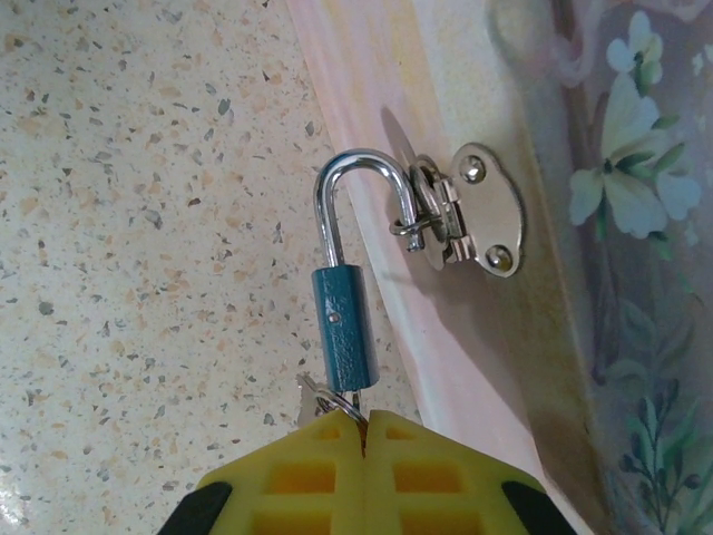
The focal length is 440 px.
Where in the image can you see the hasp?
(474, 217)

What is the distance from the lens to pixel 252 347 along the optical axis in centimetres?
13.7

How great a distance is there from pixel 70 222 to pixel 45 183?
12 millimetres

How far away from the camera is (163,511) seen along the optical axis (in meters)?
0.131

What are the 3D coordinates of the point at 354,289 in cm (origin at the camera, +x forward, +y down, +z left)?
(8.8, 0.3, 0.1)

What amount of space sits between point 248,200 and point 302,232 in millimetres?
19

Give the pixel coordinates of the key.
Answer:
[314, 397]

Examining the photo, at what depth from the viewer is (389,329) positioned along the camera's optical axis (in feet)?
0.502

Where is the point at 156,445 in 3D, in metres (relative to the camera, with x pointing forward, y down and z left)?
(0.129, 0.052, 0.060)

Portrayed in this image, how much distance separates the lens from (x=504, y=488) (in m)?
0.061

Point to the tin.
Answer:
[524, 357]

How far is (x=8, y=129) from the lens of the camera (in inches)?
4.35

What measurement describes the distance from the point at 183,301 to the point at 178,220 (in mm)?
24

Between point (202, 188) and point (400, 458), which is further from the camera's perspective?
point (202, 188)

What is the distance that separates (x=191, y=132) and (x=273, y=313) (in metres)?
0.059

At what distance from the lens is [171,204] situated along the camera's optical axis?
0.125 metres

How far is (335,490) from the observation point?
0.062 m

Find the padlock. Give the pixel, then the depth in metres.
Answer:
[340,328], 0.087 metres

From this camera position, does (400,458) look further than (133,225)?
No

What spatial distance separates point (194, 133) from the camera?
126mm
